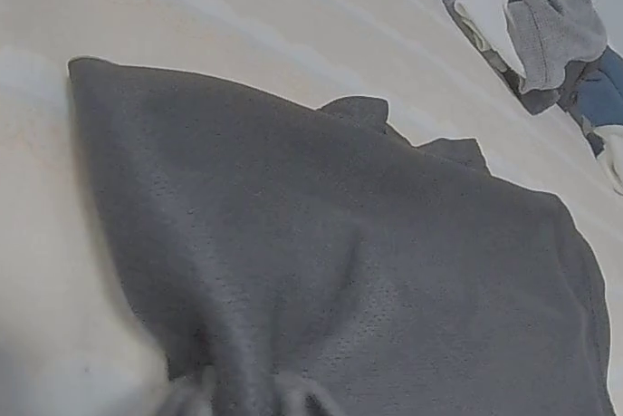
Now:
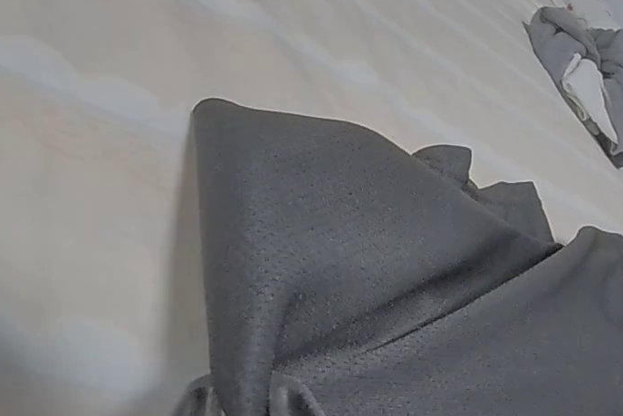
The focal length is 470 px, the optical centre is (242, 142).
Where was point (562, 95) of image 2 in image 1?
[455, 19]
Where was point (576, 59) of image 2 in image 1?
out of view
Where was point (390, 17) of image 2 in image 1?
out of view
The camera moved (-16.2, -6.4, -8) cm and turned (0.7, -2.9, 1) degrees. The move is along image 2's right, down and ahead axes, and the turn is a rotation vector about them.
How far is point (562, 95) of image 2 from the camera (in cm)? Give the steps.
In image 1: (455, 19)
Lens distortion: too large to triangulate
Depth by eye ≈ 51.1 cm
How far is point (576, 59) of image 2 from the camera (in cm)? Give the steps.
In image 1: out of view, so can't triangulate
Depth by eye ≈ 52.9 cm
